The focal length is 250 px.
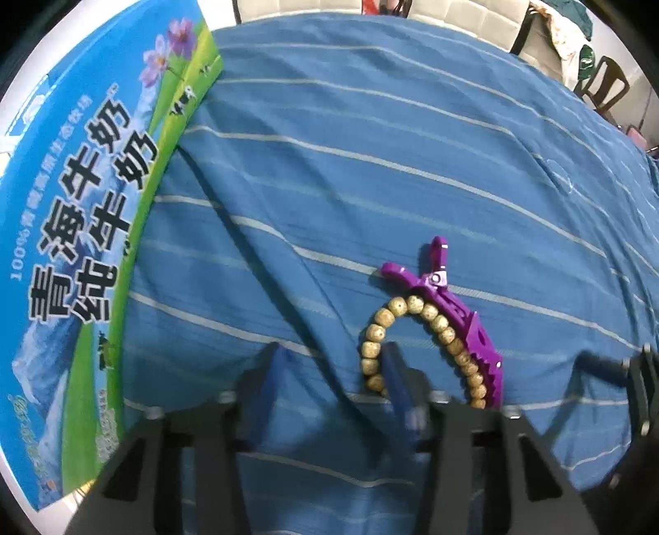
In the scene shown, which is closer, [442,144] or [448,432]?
[448,432]

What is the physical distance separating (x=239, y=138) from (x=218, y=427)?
175 millimetres

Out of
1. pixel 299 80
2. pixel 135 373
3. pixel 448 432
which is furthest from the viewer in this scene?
pixel 299 80

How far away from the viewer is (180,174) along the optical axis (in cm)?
14.9

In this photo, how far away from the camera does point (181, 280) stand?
140mm

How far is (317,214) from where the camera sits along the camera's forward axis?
0.482 ft

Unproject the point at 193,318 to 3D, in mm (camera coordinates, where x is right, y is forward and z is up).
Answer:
(-82, 137, -25)

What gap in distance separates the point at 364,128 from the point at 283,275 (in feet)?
0.397

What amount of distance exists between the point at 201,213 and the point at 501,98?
12.34 inches

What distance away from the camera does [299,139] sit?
0.155 meters

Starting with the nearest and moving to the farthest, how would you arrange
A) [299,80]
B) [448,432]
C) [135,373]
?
[448,432] < [135,373] < [299,80]

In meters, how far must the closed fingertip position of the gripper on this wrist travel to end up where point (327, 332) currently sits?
0.006

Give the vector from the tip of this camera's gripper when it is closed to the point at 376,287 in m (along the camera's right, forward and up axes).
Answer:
(0.026, 0.011, 0.029)

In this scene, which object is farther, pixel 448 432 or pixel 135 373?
pixel 135 373

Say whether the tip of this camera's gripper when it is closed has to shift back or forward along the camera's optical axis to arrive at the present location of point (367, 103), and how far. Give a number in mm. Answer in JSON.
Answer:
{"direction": "forward", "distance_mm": 36}

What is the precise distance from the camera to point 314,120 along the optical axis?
16.0cm

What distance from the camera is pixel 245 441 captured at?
6.1 centimetres

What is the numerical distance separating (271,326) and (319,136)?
5.09 inches

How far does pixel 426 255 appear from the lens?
0.144 metres

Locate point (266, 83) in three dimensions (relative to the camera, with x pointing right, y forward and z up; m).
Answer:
(-0.055, 0.168, 0.167)

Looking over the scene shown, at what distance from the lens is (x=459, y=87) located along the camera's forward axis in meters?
0.177

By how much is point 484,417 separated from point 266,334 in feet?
0.379

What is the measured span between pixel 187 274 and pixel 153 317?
3.8 centimetres

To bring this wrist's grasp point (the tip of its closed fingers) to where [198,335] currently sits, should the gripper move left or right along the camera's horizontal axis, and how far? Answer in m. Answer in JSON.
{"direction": "left", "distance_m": 0.079}

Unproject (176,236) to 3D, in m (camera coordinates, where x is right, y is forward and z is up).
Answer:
(-0.101, 0.144, 0.027)

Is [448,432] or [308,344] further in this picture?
[308,344]

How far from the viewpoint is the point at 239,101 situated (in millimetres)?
162
